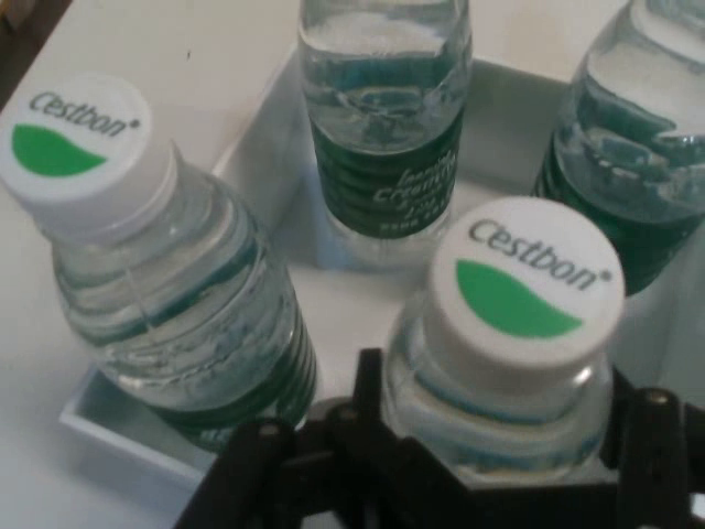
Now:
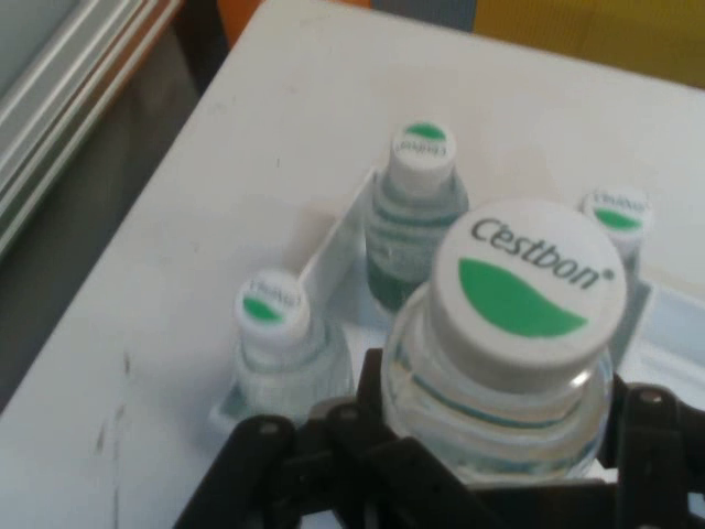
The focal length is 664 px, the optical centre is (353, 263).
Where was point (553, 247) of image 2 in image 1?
moved
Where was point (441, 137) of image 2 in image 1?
out of view
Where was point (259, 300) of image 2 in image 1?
[42, 133]
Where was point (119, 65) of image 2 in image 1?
out of view
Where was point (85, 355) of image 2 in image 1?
out of view
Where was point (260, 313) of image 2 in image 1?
[42, 159]
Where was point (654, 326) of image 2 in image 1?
out of view
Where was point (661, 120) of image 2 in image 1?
out of view
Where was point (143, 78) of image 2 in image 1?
[35, 21]
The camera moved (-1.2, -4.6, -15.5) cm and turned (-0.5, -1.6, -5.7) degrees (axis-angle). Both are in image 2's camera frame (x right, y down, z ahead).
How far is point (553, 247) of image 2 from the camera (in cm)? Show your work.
Match in image 1: it moved, so can't triangulate
Estimated depth: about 12.1 cm
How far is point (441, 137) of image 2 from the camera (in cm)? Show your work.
Match in image 1: out of view, so can't triangulate
Estimated depth: about 34.1 cm
